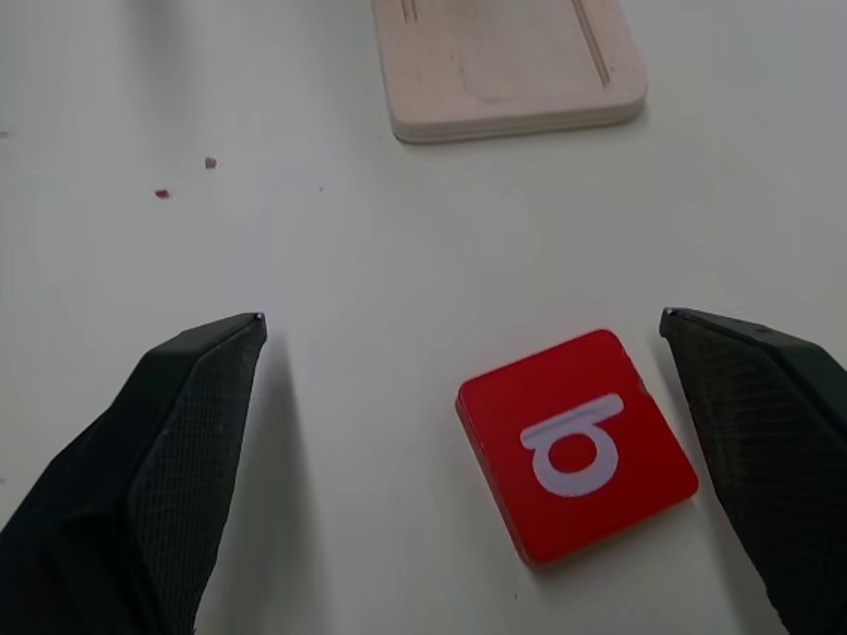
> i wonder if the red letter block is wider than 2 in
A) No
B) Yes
A
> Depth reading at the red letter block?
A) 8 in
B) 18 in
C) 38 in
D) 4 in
D
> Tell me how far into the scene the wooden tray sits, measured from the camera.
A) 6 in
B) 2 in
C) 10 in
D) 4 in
A
